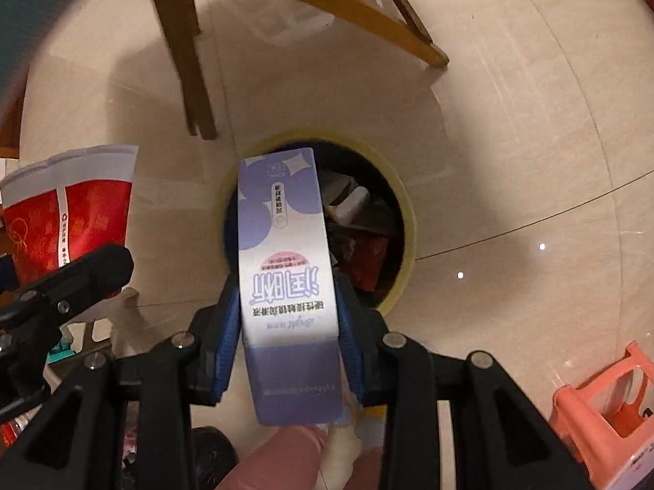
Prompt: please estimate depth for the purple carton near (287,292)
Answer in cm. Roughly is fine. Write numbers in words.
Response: ten centimetres

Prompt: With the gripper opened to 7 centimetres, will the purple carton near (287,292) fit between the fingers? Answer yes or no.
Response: yes

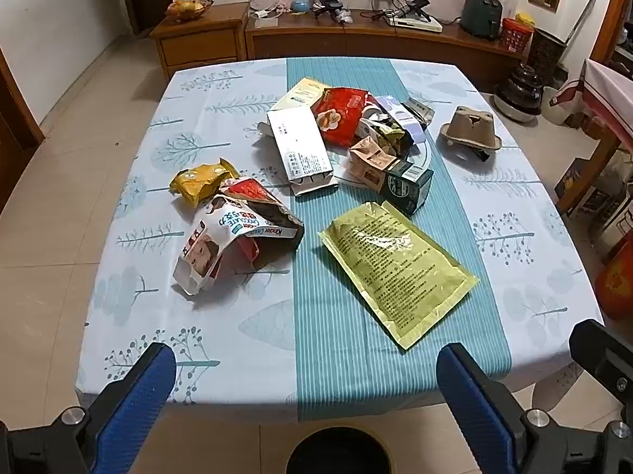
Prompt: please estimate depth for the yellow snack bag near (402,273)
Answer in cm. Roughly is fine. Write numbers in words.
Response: thirty-three centimetres

